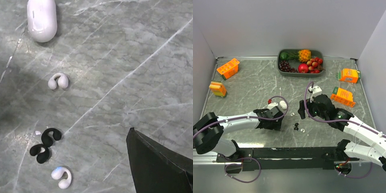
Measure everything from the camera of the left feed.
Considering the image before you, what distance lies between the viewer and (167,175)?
0.297 feet

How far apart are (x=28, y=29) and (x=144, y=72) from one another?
164 mm

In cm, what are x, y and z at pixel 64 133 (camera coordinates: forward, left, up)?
(30.6, 4.3, -4.9)

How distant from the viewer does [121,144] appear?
29.9 centimetres

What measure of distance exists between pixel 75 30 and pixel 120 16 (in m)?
0.063

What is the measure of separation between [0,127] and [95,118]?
134 millimetres

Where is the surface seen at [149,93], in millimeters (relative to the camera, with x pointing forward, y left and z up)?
(303, -66, 3)

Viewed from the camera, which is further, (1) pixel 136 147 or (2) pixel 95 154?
(2) pixel 95 154

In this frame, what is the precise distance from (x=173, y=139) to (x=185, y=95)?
0.183ft

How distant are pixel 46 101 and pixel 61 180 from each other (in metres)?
0.105

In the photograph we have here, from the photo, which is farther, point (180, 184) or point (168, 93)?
point (168, 93)

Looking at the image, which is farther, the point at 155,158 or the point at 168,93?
the point at 168,93

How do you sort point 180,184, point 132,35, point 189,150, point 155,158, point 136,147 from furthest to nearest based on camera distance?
point 132,35
point 189,150
point 136,147
point 155,158
point 180,184

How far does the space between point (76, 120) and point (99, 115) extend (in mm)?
31

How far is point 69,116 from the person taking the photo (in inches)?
12.12

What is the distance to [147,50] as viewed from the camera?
0.310 m

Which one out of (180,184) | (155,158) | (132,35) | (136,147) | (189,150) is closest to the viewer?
(180,184)

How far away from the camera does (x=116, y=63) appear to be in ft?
1.020

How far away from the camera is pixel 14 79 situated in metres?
0.320

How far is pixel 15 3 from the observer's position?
333 millimetres

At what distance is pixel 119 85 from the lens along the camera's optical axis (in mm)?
308

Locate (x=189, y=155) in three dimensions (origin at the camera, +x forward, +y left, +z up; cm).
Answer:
(29.2, -11.1, -7.2)

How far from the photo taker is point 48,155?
0.299 meters
